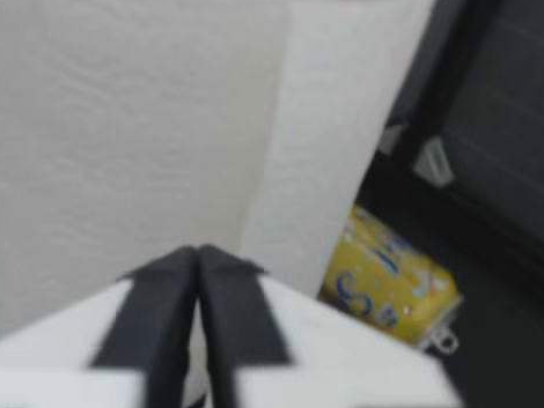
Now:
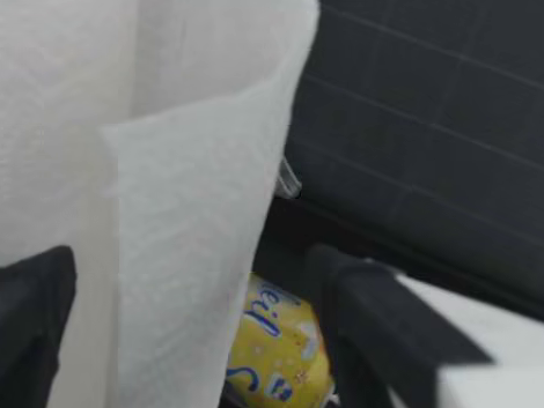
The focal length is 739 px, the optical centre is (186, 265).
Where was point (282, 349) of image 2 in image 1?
[398, 285]
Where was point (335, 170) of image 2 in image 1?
[487, 170]
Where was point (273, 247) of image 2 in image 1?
[414, 222]
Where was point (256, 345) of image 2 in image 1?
[376, 278]
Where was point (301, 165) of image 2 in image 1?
[457, 161]
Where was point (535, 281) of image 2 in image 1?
out of view
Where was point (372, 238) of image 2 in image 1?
[507, 233]
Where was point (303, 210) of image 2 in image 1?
[449, 198]
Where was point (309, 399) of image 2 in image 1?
[411, 331]
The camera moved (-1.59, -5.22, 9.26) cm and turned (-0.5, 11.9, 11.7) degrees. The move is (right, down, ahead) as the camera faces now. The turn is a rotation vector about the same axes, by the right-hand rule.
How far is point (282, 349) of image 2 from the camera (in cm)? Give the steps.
Same point in image 1: (398, 285)
Lens distortion: small
Without the rotation = (398, 285) rotated by (0.5, -11.9, -11.7) degrees = (239, 251)
Shift in y = 251 − 349 = -98 px
Pixels from centre = 251 − 265 = -14 px
Depth = (focal length × move down − pixels from centre × move ahead) ÷ shift = (739 × (-5.22) − (-14) × 9.26) ÷ (-98) = (-3857.58 − (-129.64)) ÷ (-98) = -3727.94 ÷ (-98) = 38.0 cm
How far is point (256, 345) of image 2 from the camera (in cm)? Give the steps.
Same point in image 1: (376, 278)
Lens distortion: small
Without the rotation = (376, 278) rotated by (0.5, -11.9, -11.7) degrees = (218, 249)
Shift in y = 249 − 345 = -96 px
Pixels from centre = 249 − 265 = -16 px
Depth = (focal length × move down − pixels from centre × move ahead) ÷ shift = (739 × (-5.22) − (-16) × 9.26) ÷ (-96) = (-3857.58 − (-148.16)) ÷ (-96) = -3709.42 ÷ (-96) = 38.6 cm
